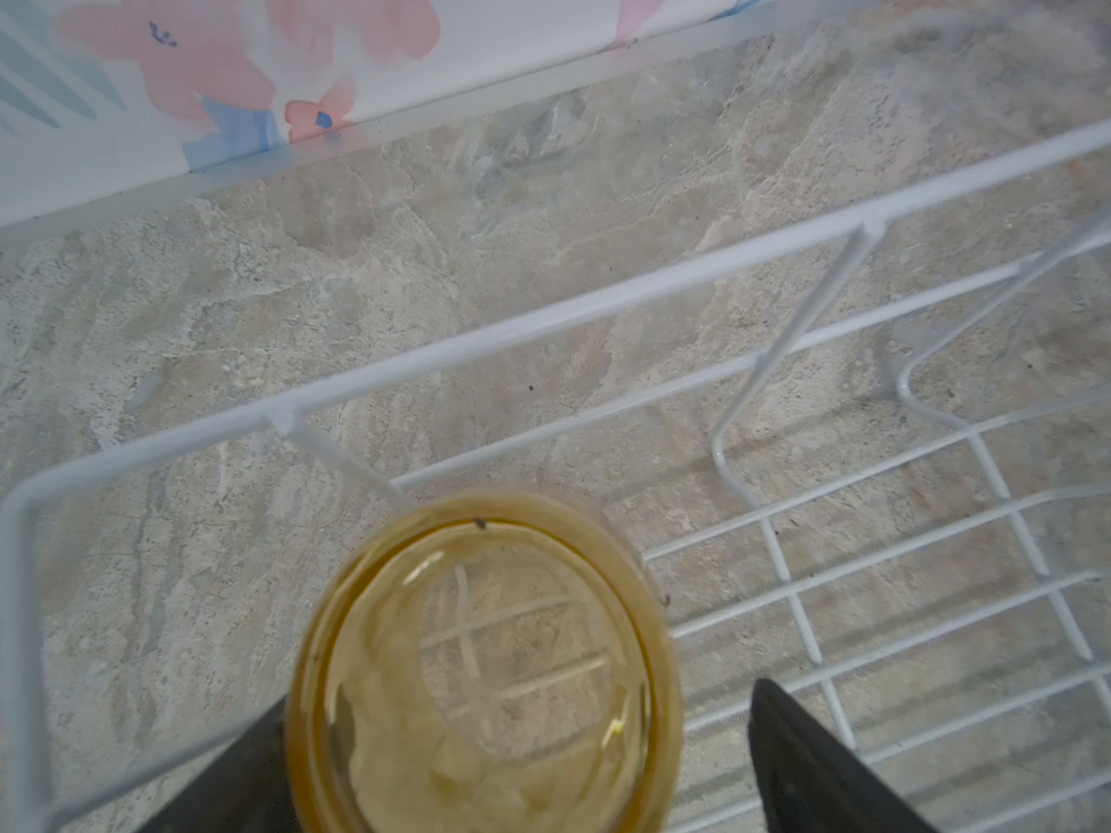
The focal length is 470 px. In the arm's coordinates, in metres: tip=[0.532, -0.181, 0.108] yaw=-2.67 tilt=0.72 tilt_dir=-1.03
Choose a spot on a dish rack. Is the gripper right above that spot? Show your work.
Dish rack: at (37, 812)
Where the gripper would land: (532, 708)
Gap right in the image ≈ -0.073 m
Gap up in the image ≈ -0.007 m
Image right, in the arm's axes = (cos(yaw), sin(yaw)) = (cos(-2.67), sin(-2.67)) = (-0.891, -0.454)
Image up, in the arm's axes = (-sin(yaw), cos(yaw)) = (0.454, -0.891)
Move = gap right · image right + gap up · image up = -0.073 · (-0.891, -0.454) + (-0.007) · (0.454, -0.891) = (0.062, 0.039) m
Target = tip + move = (0.532, -0.181) + (0.062, 0.039) = (0.594, -0.142) m
Length of the move = √(0.062² + 0.039²) = 0.073 m
Lined up (within 0.02 m)? 0.073 ≥ 0.02, so no
